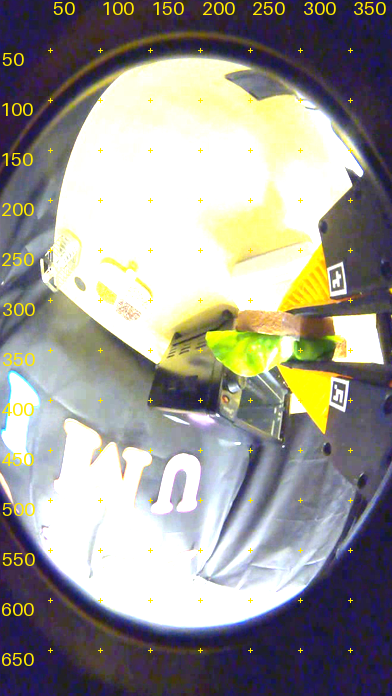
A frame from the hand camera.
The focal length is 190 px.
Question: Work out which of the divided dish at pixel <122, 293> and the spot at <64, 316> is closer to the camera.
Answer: The closer one is the divided dish at pixel <122, 293>.

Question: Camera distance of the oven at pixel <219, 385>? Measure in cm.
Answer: 26.9 cm.

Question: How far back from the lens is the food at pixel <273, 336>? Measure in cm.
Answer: Close to 11.1 cm.

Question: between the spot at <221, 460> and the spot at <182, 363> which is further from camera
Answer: The spot at <221, 460>, it's more distant.

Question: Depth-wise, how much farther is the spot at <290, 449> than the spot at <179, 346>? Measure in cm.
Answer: Estimated 47.8 cm.

